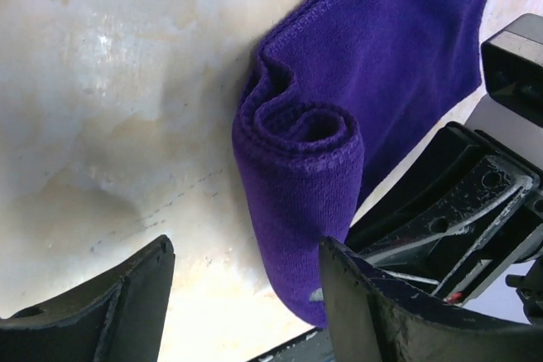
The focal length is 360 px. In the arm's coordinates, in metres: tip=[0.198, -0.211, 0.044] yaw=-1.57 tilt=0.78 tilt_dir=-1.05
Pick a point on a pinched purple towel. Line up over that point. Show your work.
Pinched purple towel: at (367, 65)
Going straight down, the gripper lands at: (197, 211)
Gap right in the picture: about 0.106 m
Gap up in the picture: about 0.058 m
Picture right, in the arm's axes = (cos(yaw), sin(yaw)) = (cos(-1.57), sin(-1.57)) = (0.001, -1.000)
Picture up, in the arm's axes = (-sin(yaw), cos(yaw)) = (1.000, 0.001)
Move = gap right * picture right + gap up * picture up = 0.106 * (0.001, -1.000) + 0.058 * (1.000, 0.001) = (0.058, -0.106) m
Target = tip + move = (0.198, -0.211) + (0.058, -0.106) = (0.256, -0.317) m
Distance to move = sqrt(0.058^2 + (-0.106)^2) = 0.121 m
Lined up already (within 0.02 m)? 0.121 >= 0.02, so no
